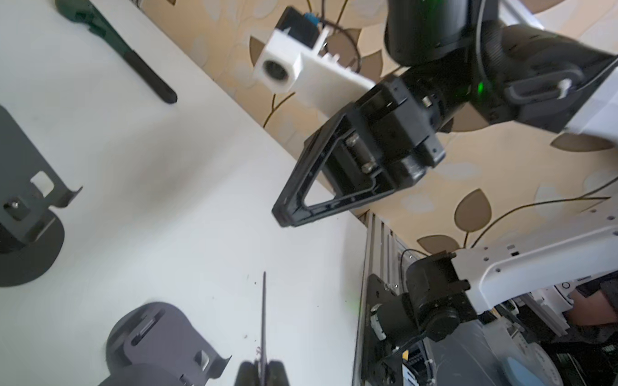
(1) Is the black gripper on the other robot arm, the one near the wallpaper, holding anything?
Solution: No, it doesn't appear to be holding anything.
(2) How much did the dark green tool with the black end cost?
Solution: I can't tell its price from a photo.
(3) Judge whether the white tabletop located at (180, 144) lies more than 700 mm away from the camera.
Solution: Nope.
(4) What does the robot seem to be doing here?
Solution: Handling grey stand-like objects
